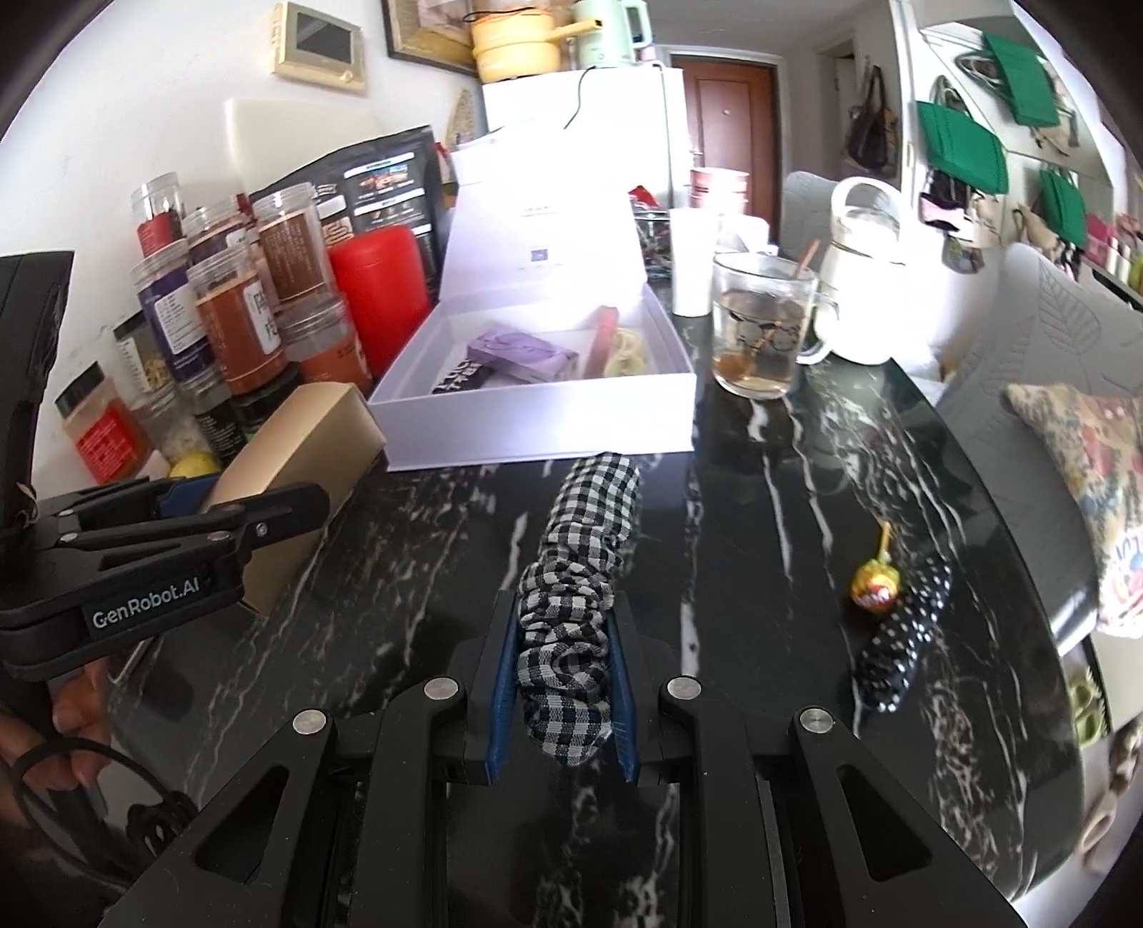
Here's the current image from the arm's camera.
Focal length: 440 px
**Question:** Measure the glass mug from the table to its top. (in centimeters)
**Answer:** 10.9

